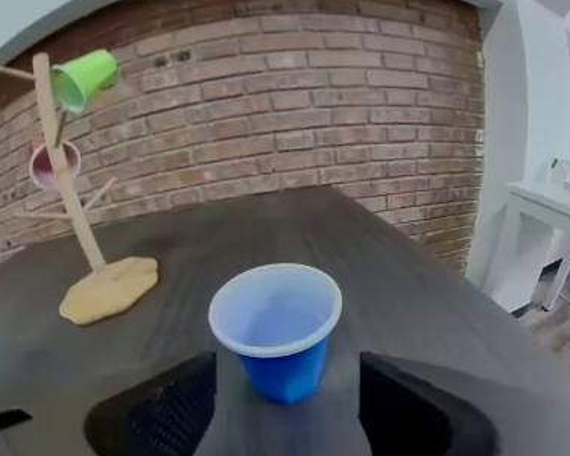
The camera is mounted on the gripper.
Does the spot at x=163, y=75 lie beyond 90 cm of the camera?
No

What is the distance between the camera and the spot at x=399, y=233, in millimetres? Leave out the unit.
362

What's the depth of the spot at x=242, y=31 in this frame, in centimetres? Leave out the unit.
55.3

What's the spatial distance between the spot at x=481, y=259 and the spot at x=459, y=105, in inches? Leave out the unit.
26.4

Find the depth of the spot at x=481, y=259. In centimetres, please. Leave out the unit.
85.9

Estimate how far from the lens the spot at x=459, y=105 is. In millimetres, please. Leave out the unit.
701

